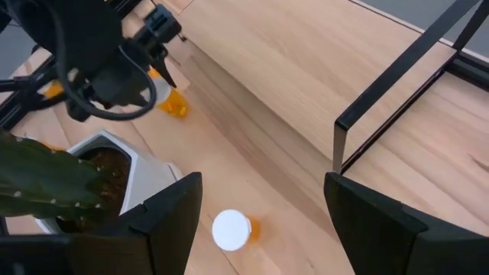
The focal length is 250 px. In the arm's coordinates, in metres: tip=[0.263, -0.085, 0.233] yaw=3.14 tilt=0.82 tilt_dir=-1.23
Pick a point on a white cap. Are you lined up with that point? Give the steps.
White cap: pixel (231, 225)
Going straight down, the gripper lands at: (315, 222)
Offset right in the image ≈ -0.087 m
Offset up in the image ≈ -0.006 m
Image right, in the arm's axes = (cos(yaw), sin(yaw)) = (cos(3.14), sin(3.14)) = (-1.000, 0.002)
Image up, in the arm's axes = (-sin(yaw), cos(yaw)) = (-0.002, -1.000)
Move = offset right * image right + offset up * image up = -0.087 * (-1.000, 0.002) + (-0.006) * (-0.002, -1.000) = (0.087, 0.006) m
New position = tip + move = (0.263, -0.085) + (0.087, 0.006) = (0.350, -0.079) m
Length of the move = sqrt(0.087^2 + 0.006^2) = 0.087 m
Lined up (within 0.02 m)? 0.087 >= 0.02, so no
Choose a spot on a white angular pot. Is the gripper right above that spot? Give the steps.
White angular pot: pixel (153, 174)
Going straight down, the gripper lands at: (315, 222)
Offset right in the image ≈ -0.178 m
Offset up in the image ≈ 0.054 m
Image right, in the arm's axes = (cos(yaw), sin(yaw)) = (cos(3.14), sin(3.14)) = (-1.000, 0.002)
Image up, in the arm's axes = (-sin(yaw), cos(yaw)) = (-0.002, -1.000)
Move = offset right * image right + offset up * image up = -0.178 * (-1.000, 0.002) + 0.054 * (-0.002, -1.000) = (0.178, -0.054) m
New position = tip + move = (0.263, -0.085) + (0.178, -0.054) = (0.441, -0.139) m
Length of the move = sqrt(0.178^2 + (-0.054)^2) = 0.186 m
Lined up (within 0.02 m)? 0.186 >= 0.02, so no
